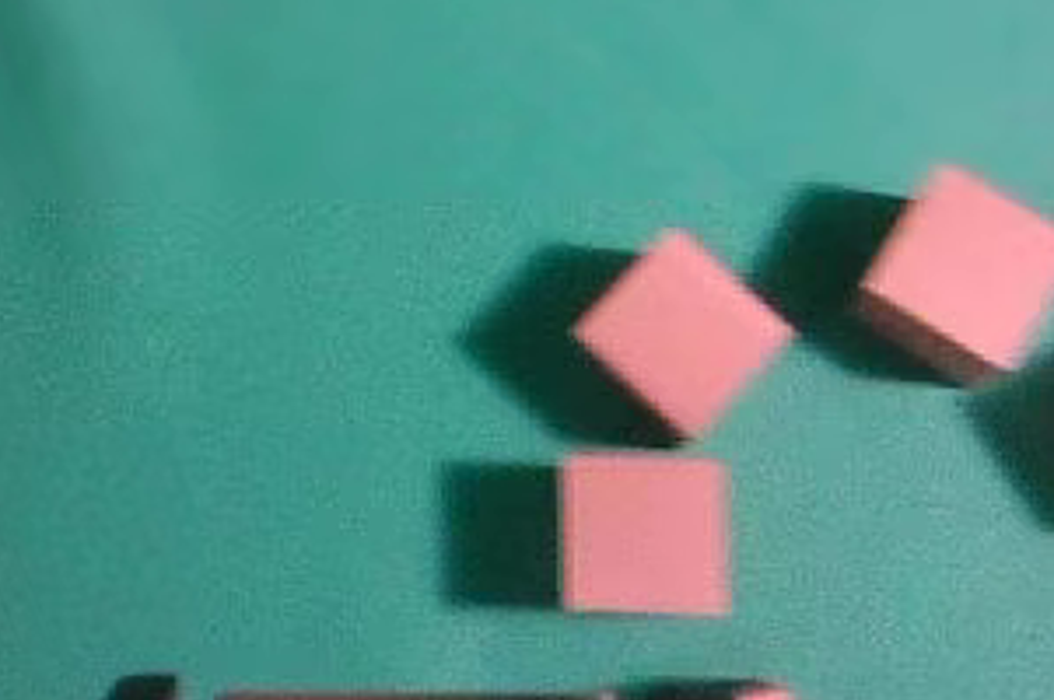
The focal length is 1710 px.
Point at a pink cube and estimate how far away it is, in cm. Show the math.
Position in the image: (971, 264)
Opposite edges: (919, 356), (1014, 200)
Size in pixels = √((1014 - 919)² + (356 - 200)²) = 183 px
Actual size ≈ 3.6 cm
Depth = focal length × actual size / size in pixels = 1710 × 3.6 / 183 = 33.6 cm
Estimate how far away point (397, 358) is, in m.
0.373
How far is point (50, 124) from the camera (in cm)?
39.4
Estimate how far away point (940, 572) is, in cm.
35.6
